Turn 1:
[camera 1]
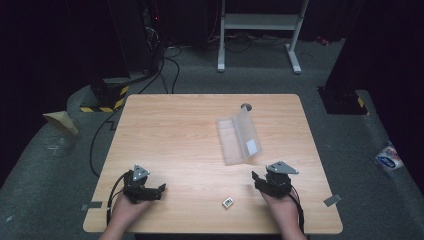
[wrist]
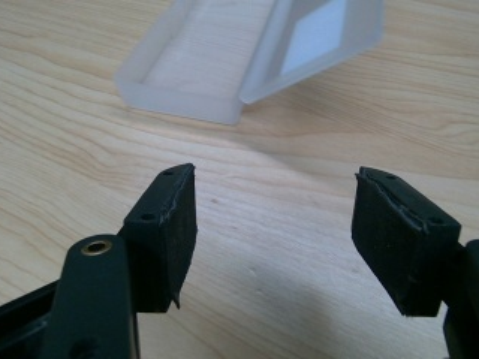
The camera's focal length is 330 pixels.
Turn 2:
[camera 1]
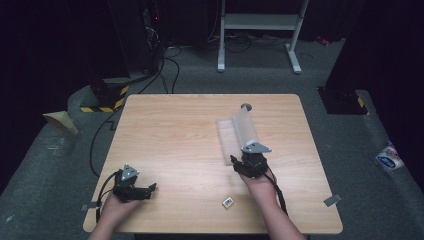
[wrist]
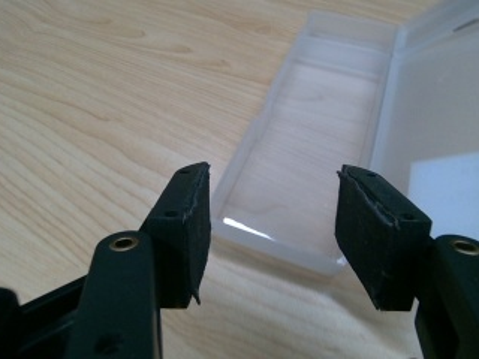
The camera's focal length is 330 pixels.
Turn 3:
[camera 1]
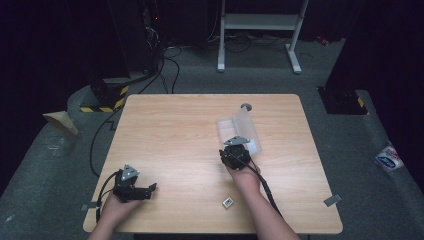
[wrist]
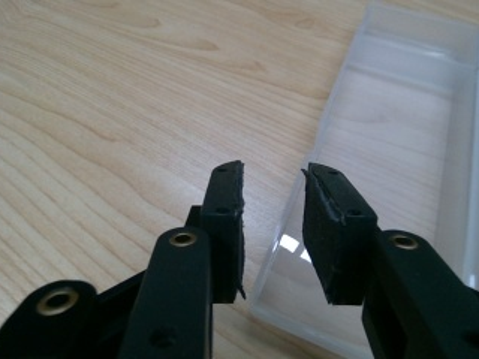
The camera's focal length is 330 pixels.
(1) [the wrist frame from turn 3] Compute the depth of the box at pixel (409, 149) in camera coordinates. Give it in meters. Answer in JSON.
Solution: {"value_m": 0.173}
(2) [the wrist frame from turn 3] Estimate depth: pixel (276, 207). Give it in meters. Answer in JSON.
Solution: {"value_m": 0.157}
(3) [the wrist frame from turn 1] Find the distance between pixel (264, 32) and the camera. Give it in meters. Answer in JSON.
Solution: {"value_m": 0.225}
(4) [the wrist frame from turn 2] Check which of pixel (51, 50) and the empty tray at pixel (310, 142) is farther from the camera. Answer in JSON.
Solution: {"value": "pixel (51, 50)"}
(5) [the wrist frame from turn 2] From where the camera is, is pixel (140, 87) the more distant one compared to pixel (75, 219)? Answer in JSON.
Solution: {"value": true}
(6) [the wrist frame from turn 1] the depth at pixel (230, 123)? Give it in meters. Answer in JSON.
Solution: {"value_m": 0.180}
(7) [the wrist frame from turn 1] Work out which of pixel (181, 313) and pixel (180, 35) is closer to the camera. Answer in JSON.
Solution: {"value": "pixel (181, 313)"}
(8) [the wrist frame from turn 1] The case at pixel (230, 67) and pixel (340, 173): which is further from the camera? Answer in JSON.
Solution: {"value": "case at pixel (230, 67)"}
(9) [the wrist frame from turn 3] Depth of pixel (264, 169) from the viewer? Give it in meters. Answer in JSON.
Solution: {"value_m": 0.168}
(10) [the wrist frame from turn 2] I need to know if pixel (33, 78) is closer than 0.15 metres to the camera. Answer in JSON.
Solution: {"value": false}
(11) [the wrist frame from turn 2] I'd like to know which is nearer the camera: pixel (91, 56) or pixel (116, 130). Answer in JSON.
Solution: {"value": "pixel (116, 130)"}
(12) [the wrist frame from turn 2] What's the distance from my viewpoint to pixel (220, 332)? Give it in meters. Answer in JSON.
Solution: {"value_m": 0.148}
